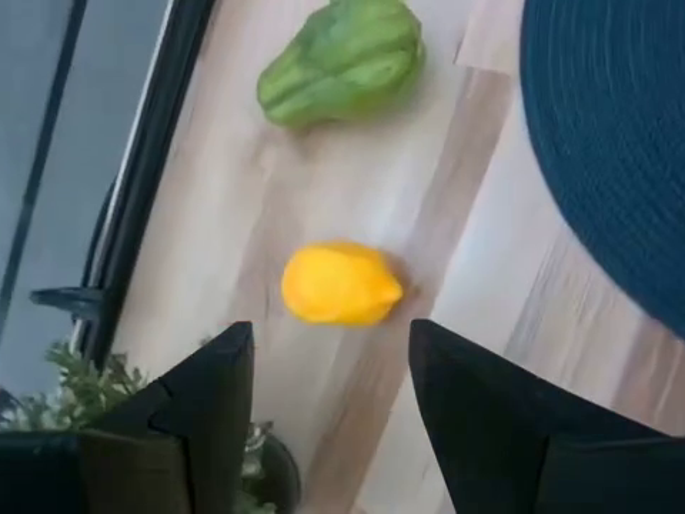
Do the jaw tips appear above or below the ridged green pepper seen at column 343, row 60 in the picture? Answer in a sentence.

The jaw tips appear below the ridged green pepper seen at column 343, row 60 in the picture.

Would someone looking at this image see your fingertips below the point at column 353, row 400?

Nope.

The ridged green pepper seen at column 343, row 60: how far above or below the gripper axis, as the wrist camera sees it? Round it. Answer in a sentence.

Nudge it 7 cm up.

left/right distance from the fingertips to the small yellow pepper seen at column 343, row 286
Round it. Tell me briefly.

Approximately 2 cm to the right.

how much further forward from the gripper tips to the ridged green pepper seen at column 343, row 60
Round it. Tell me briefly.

17 cm forward.

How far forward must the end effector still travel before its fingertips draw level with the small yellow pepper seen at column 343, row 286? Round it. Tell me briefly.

13 cm from the fingertips.

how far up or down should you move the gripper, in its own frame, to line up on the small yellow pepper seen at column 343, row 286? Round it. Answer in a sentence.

It's 4 cm down in the gripper's frame.

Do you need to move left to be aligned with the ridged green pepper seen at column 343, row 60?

Nope

